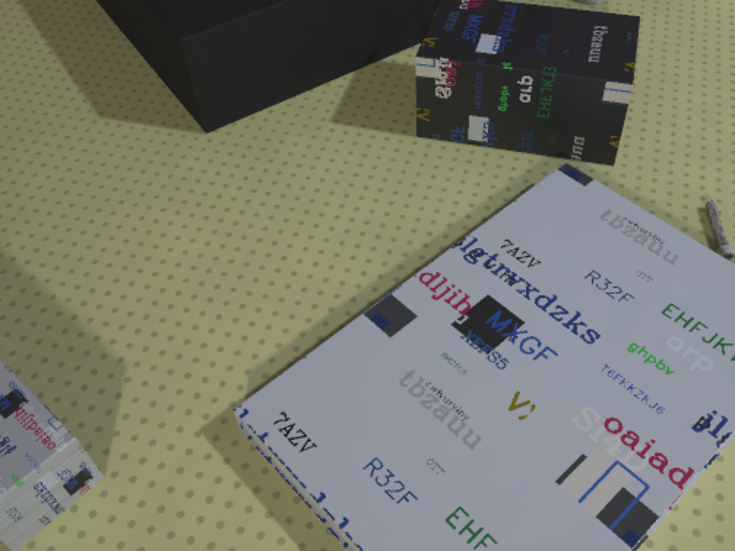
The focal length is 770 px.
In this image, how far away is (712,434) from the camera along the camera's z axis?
1.112ft

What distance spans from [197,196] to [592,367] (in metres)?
0.266

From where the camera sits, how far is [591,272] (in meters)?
0.403

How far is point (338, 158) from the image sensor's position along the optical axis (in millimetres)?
506

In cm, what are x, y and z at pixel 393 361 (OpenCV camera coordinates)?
(1.3, 4.2, 37.5)

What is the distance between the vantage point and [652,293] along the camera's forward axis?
391 mm

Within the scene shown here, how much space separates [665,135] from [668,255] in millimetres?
131

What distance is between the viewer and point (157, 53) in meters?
0.544

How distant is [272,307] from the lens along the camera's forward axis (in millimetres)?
429

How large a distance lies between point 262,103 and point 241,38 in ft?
0.176

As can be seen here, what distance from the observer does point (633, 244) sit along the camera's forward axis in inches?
16.27

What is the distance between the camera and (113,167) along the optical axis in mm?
513

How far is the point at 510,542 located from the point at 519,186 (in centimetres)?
23.6

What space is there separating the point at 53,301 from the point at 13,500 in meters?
0.139

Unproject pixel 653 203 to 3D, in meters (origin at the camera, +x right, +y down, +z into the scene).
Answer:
(0.175, -0.044, 0.462)

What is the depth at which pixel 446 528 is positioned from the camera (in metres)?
0.321

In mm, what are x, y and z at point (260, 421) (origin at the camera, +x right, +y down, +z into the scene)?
(-49, 67, 359)

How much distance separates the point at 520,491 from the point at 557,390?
0.054 m
